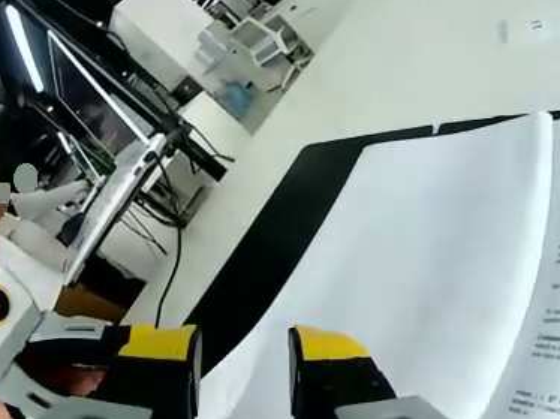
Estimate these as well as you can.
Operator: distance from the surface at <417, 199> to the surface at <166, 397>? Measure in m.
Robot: Approx. 0.198 meters
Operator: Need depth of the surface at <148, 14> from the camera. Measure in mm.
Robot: Approx. 3511 millimeters
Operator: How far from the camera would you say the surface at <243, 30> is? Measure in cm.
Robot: Approx. 281.9 centimeters
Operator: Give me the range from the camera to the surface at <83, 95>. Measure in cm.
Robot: Approx. 43.5 centimeters
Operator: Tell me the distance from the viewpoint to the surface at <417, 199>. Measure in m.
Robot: Approx. 0.209 meters
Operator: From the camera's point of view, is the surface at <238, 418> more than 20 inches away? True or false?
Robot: False
